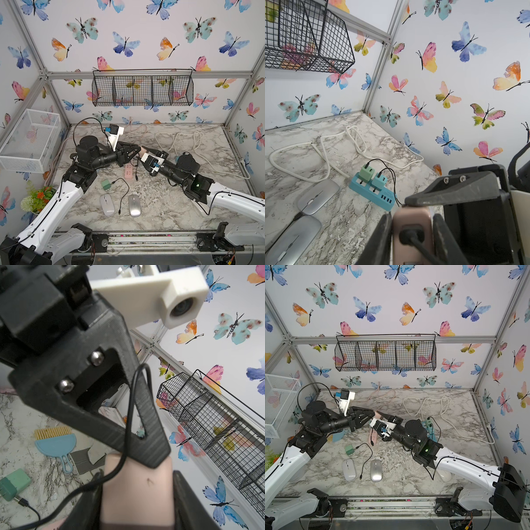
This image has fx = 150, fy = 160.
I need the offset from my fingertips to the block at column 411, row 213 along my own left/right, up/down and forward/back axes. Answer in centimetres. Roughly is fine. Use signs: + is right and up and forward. 0, 1, 0
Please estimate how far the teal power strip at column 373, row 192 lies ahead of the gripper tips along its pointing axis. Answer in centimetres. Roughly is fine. 29
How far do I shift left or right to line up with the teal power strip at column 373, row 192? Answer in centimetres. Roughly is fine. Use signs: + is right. -12
